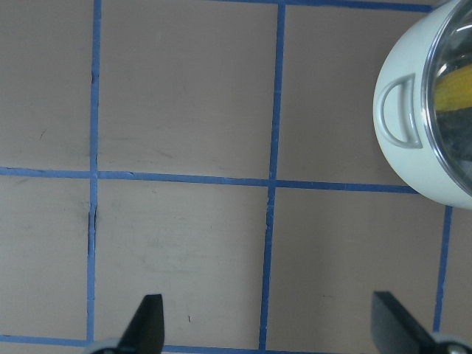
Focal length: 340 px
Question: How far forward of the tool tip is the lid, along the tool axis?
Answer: 23.4 centimetres

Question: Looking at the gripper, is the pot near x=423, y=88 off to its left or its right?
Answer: right

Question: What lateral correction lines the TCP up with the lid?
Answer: right by 22.1 centimetres

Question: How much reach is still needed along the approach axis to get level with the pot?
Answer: 16.8 centimetres

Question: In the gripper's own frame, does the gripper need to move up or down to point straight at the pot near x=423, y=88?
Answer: up

